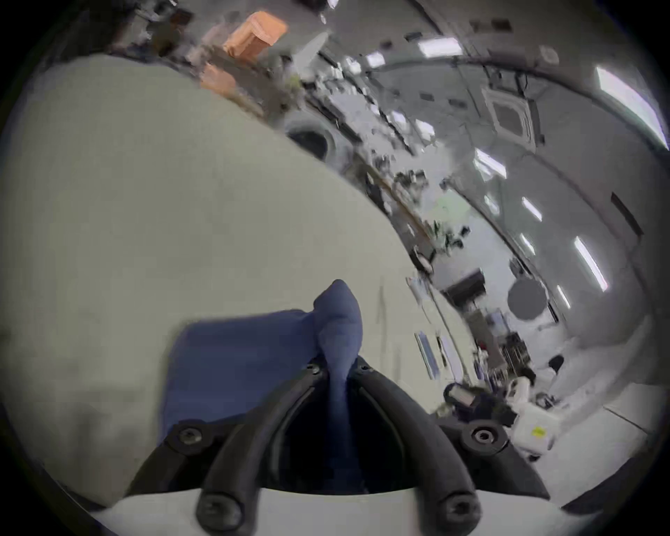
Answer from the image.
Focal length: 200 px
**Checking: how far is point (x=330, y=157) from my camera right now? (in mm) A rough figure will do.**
Looks like 1414mm.

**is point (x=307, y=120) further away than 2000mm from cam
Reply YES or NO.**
NO

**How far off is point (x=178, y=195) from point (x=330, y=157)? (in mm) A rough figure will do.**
Approximately 1451mm.

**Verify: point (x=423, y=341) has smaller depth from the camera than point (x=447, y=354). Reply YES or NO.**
YES

